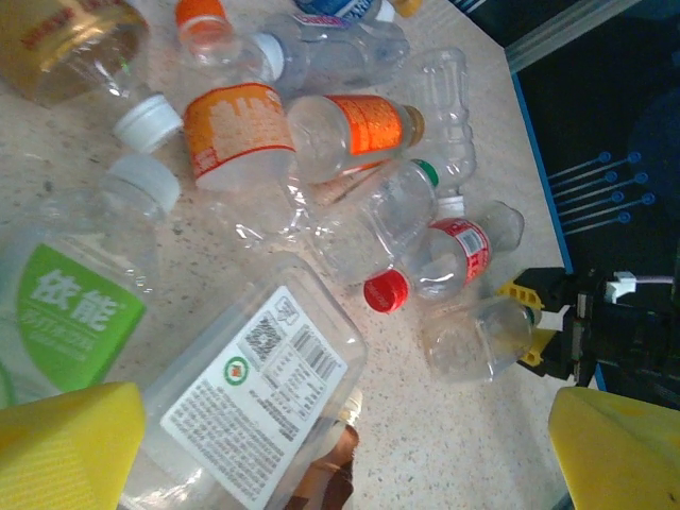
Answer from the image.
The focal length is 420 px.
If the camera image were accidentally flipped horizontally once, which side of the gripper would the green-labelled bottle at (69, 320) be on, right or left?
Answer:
Right.
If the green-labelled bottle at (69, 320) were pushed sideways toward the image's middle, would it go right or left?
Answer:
Right.
